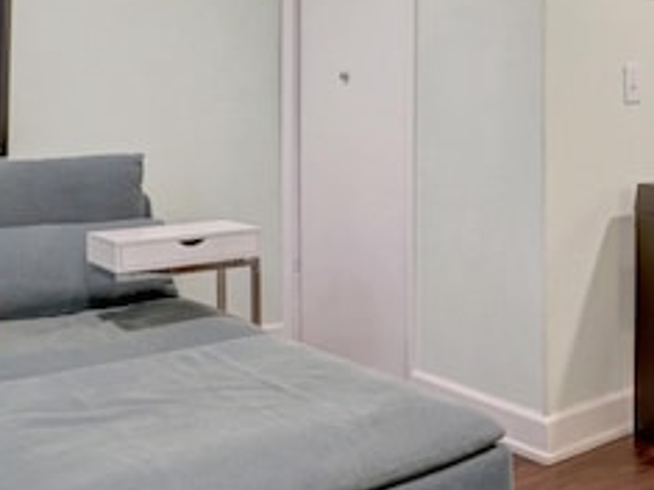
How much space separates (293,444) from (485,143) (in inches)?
55.8

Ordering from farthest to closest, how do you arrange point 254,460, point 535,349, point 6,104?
point 6,104 → point 535,349 → point 254,460

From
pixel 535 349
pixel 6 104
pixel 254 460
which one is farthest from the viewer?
pixel 6 104

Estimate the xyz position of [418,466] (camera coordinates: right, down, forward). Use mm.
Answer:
(200, 458, 1961)

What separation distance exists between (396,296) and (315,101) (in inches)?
39.1

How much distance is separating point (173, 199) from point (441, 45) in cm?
143

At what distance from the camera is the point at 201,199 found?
162 inches

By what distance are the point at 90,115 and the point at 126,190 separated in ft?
1.79

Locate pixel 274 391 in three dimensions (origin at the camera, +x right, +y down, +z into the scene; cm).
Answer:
(-10, 33, 224)

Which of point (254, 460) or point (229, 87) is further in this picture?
point (229, 87)

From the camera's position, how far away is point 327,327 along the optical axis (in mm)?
4110

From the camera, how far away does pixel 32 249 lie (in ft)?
10.4

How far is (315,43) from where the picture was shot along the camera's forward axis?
13.2ft

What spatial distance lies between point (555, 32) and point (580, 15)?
130 mm

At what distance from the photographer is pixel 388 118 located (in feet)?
11.6

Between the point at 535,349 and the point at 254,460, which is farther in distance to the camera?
the point at 535,349

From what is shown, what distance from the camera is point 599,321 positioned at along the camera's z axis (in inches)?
116

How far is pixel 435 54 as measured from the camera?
3212 mm

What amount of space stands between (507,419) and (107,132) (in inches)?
77.1

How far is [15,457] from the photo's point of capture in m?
1.91

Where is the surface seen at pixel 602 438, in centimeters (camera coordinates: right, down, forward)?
(91, 64, 296)

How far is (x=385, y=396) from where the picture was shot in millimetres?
2145

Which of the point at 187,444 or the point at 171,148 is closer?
the point at 187,444
